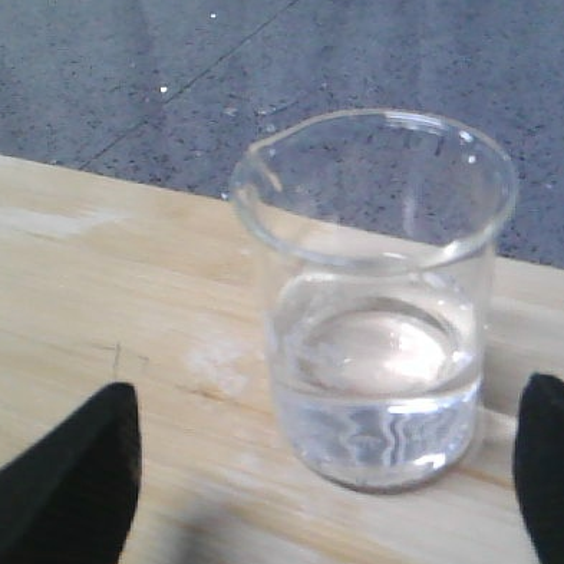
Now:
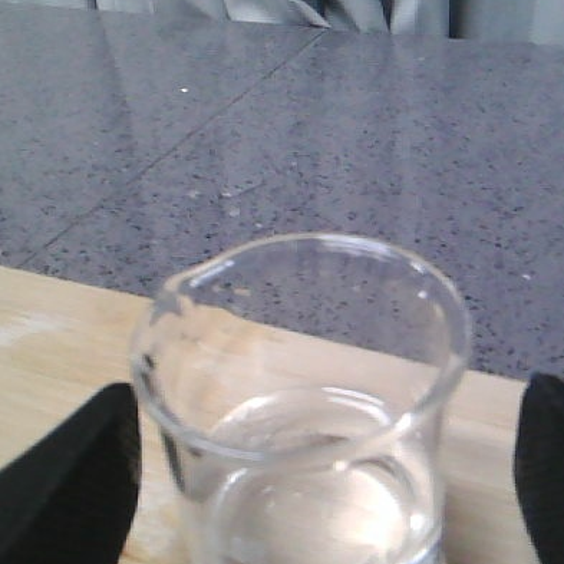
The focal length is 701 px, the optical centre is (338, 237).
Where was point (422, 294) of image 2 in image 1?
[471, 160]
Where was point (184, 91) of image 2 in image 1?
[213, 16]
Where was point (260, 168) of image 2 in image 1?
[292, 89]
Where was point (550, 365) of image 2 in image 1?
out of view
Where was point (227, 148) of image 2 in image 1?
[259, 70]
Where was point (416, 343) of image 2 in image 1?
[470, 199]
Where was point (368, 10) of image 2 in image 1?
out of view
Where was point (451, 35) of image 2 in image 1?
out of view
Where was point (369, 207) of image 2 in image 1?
hidden
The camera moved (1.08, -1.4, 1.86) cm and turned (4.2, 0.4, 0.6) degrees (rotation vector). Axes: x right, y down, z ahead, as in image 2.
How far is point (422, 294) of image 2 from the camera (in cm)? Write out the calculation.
Match in image 1: (471, 160)
Lens distortion: small
Without the rotation = (471, 160) rotated by (-4.2, -0.4, -0.6) degrees = (465, 210)
Shift in y = 210 - 294 = -84 px
Pixels from centre = 210 - 237 = -27 px
Depth = (focal length * move down - pixels from centre * move ahead) / shift = (701 * (-1.4) - (-27) * 1.86) / (-84) = (-981.4 - (-50.22)) / (-84) = -931.18 / (-84) = 11.1 cm
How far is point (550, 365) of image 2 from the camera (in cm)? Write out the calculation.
Match in image 1: out of view, so can't triangulate
Depth by eye ~ 20.3 cm
